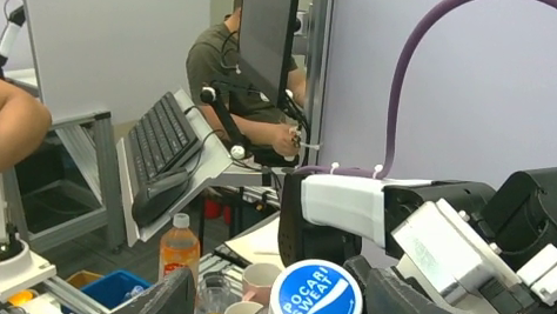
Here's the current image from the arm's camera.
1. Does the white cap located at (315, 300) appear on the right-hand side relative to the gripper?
yep
